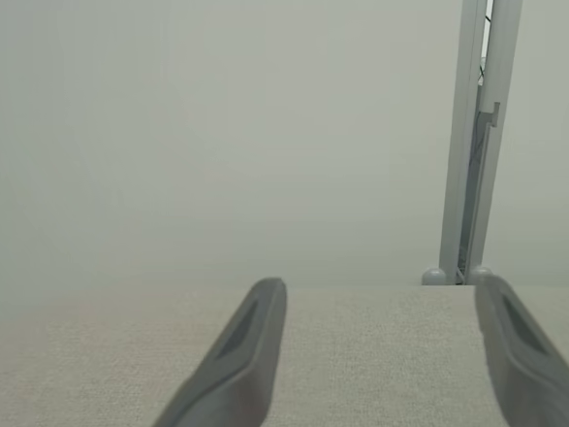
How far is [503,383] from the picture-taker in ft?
0.251

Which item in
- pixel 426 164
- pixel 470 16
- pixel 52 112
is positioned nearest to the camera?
pixel 470 16

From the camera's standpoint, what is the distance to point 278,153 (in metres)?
0.711

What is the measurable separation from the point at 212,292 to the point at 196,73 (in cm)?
33.6

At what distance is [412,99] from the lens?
64.7 cm

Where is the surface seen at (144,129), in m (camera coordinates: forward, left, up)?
(0.734, 0.190, 0.115)

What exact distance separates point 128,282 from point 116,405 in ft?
1.713

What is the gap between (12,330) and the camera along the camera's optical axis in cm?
46.6

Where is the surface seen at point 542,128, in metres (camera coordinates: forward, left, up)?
(0.634, -0.365, 0.125)

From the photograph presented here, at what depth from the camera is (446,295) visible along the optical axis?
0.439 meters

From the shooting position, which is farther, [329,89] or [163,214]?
[163,214]

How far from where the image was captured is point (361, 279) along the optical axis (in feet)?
2.503

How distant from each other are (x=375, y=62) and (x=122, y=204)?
43.1 cm

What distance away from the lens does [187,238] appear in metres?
0.791

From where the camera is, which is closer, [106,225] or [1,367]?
[1,367]

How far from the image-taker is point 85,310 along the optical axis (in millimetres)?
479

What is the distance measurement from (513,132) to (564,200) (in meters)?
0.139

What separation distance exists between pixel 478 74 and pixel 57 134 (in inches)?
23.44

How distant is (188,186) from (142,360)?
405 millimetres

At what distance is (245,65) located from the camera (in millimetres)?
674

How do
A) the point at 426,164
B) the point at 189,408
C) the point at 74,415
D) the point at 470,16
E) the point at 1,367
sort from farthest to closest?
the point at 426,164 → the point at 470,16 → the point at 1,367 → the point at 74,415 → the point at 189,408

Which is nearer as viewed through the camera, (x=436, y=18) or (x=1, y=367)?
(x=1, y=367)

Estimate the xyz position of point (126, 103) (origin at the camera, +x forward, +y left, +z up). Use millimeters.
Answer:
(723, 210, 148)
